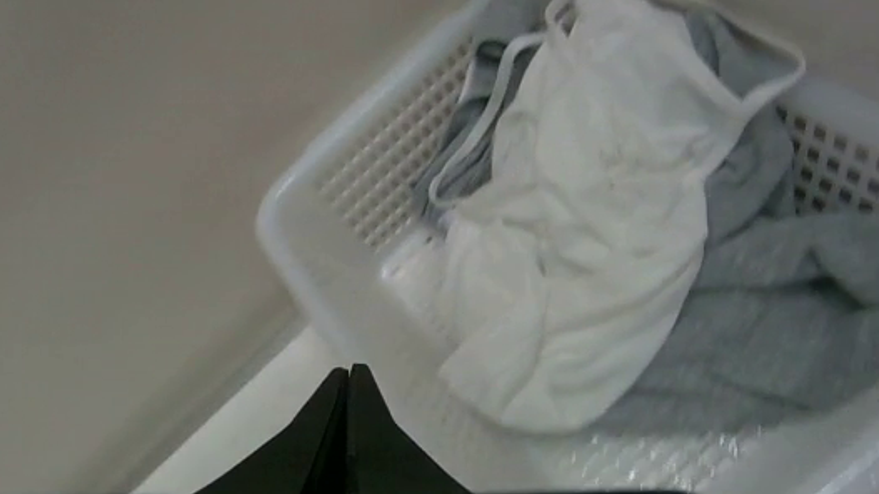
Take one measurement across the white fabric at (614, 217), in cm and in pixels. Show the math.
True span ≈ 14.1 cm
Opposite edges: (494, 156), (699, 261)
Apparent span = √((699 − 494)² + (261 − 156)²) = 230 px
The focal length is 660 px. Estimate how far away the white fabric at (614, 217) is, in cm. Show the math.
Distance = focal length × true span / apparent span = 660 × 14.1 / 230 = 40.5 cm
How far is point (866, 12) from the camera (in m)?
0.250
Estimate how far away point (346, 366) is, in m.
0.370
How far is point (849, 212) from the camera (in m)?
0.313
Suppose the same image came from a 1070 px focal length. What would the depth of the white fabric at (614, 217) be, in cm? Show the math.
Distance = focal length × true span / apparent span = 1070 × 14.1 / 230 = 65.6 cm
